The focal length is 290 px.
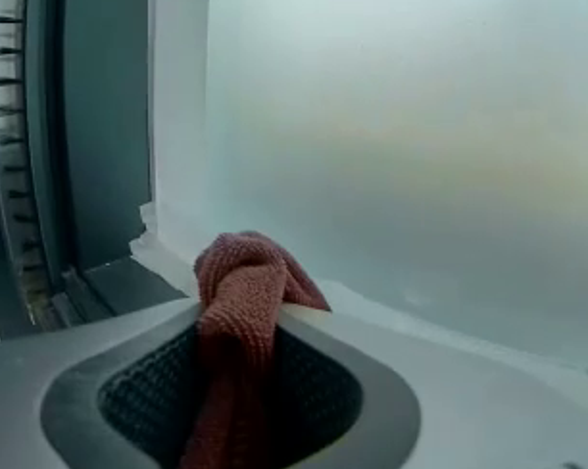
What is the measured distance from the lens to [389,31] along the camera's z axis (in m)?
0.07

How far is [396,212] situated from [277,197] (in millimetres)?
48

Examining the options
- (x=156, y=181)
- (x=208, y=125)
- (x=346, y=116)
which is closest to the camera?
(x=346, y=116)

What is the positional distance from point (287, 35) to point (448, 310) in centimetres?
11.4

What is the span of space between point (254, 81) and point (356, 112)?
45mm

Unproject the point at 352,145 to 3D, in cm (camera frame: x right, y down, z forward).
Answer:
(2.1, -3.0, 9.6)

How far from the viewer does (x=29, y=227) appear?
0.12 meters

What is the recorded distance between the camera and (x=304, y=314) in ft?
0.32

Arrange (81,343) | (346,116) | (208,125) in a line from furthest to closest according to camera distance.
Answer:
(208,125) → (346,116) → (81,343)

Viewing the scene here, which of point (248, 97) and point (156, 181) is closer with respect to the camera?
point (248, 97)

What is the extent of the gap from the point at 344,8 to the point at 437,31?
0.03 m

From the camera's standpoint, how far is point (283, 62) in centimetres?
9.6

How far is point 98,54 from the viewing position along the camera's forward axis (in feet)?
0.34

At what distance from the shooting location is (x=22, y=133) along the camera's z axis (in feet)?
0.32

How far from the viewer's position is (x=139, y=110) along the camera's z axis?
0.14m

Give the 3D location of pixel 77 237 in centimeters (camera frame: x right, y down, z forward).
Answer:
(-11.9, 0.7, 13.6)

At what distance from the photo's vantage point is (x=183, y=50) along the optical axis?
11.6cm

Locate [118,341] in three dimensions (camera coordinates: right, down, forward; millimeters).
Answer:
(-47, 32, 72)

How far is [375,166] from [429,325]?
61 mm

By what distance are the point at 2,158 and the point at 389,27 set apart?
0.18m

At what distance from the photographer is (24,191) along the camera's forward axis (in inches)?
4.29

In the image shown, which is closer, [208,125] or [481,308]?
[481,308]
